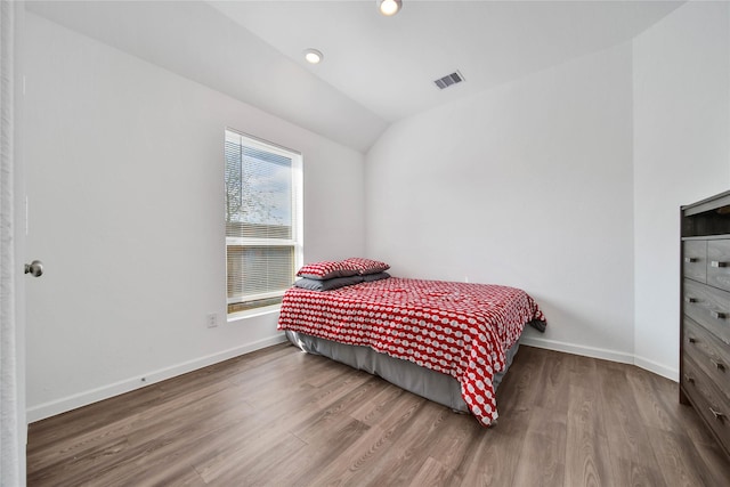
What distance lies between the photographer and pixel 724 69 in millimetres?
1792

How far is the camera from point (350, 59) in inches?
99.2

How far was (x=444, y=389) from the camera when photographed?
69.5 inches

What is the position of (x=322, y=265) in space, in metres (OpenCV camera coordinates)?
(-0.42, 0.21, 2.80)

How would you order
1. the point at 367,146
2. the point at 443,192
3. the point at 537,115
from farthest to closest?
the point at 367,146, the point at 443,192, the point at 537,115

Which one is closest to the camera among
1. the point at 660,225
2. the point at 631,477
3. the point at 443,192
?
the point at 631,477

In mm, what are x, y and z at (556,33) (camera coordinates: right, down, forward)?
(1513, -1662, 2244)

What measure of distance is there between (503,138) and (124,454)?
365cm

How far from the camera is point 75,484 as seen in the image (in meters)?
1.21

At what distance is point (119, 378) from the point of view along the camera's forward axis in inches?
74.9

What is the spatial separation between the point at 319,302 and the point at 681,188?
111 inches

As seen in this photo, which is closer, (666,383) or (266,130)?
(666,383)

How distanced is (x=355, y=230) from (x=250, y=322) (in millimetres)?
1792

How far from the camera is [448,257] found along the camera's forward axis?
325 cm

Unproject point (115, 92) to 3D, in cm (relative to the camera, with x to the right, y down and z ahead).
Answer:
(-169, -102, 192)

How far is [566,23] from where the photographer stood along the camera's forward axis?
7.04 ft

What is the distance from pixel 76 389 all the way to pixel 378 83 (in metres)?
3.37

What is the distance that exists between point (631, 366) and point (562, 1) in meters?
2.77

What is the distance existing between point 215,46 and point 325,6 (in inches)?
35.1

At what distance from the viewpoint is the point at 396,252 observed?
3701mm

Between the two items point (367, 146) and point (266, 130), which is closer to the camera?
point (266, 130)

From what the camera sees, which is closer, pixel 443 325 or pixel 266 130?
pixel 443 325

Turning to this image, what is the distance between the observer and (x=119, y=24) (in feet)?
5.96
